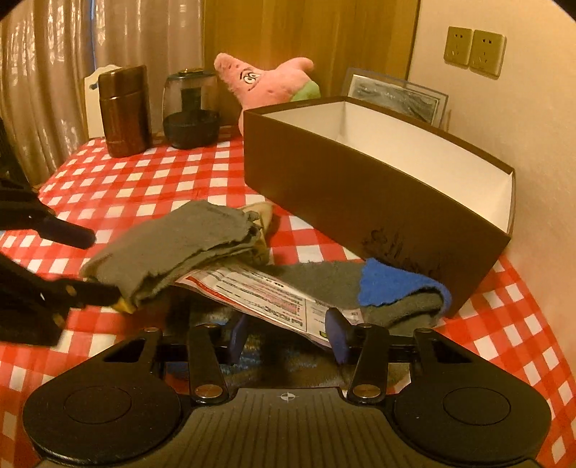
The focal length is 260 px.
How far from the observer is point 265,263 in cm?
27.1

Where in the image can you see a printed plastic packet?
[259,288]

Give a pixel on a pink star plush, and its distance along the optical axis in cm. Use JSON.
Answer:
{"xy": [266, 83], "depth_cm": 44.3}

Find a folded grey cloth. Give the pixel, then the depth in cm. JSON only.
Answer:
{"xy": [180, 245], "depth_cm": 20.8}

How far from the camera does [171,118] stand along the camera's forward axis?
1.501 feet

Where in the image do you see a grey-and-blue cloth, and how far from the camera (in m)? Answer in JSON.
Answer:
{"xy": [396, 284], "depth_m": 0.229}

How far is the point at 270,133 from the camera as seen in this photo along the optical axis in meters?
0.300

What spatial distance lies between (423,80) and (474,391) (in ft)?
2.175

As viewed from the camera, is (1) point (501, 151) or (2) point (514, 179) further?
(1) point (501, 151)

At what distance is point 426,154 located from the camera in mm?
385

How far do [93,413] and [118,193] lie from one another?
1.401 ft

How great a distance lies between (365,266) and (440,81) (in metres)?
0.474

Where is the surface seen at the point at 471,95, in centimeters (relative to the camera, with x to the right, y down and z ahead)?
(33.8, -28.3, 34.8)

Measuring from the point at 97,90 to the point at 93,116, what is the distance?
143 mm

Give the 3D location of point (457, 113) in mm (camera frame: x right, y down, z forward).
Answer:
(332, -265, 397)

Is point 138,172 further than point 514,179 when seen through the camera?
Yes

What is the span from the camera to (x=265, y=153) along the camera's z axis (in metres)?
0.325

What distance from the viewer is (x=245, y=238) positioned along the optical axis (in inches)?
8.97

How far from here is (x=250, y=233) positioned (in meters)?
0.236

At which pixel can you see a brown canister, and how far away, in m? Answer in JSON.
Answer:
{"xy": [124, 112], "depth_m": 0.411}

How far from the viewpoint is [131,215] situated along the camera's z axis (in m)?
0.336

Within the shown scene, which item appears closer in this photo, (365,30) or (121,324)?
(121,324)

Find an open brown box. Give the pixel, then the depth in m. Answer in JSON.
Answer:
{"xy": [360, 202], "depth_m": 0.256}
